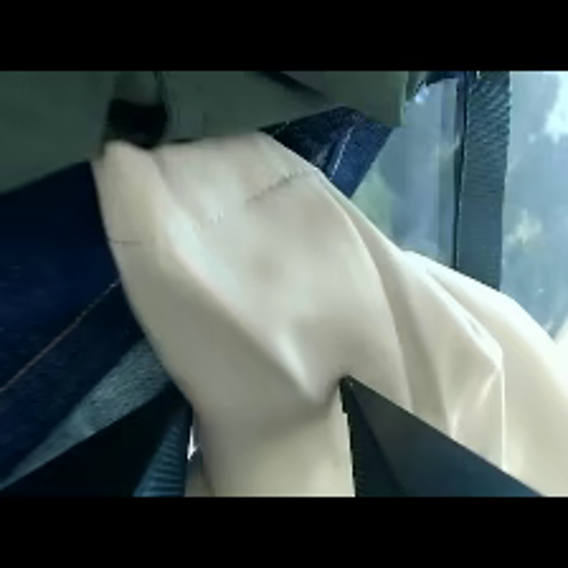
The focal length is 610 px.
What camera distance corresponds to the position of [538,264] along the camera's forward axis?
0.285 metres

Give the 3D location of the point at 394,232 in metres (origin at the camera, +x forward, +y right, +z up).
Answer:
(0.234, 0.049, 0.024)

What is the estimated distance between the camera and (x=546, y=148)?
0.924ft

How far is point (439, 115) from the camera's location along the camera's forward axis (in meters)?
0.234

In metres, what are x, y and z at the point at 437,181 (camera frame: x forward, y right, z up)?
(0.237, 0.067, 0.044)

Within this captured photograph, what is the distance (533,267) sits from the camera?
11.17 inches

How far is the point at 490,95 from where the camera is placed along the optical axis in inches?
9.29

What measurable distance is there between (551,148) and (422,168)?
90 mm

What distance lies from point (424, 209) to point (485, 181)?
0.028 metres

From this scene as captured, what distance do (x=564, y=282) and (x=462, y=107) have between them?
112 mm

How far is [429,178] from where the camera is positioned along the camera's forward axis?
9.30 inches

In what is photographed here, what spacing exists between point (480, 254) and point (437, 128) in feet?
0.173

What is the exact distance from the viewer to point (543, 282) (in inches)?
11.33

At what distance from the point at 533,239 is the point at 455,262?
0.067 meters

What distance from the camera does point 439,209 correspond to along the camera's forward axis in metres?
0.239

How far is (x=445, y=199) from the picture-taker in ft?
0.783

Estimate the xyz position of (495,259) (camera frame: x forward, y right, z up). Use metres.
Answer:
(0.245, 0.093, 0.014)
